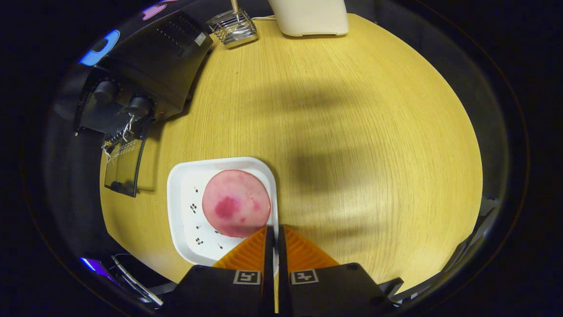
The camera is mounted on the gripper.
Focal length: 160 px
**Question:** Point to a white plate. If something is missing from the image, reply 'can't see it'.
**Answer:** <181, 212>

**Question:** I'm wondering how far the table at <351, 129> is from the spot at <309, 96>. No need to be exact. Reply in plain English. If something is missing from the image, reply 'can't see it'.
**Answer:** The table at <351, 129> lies at a distance from the spot at <309, 96> of about 6 cm.

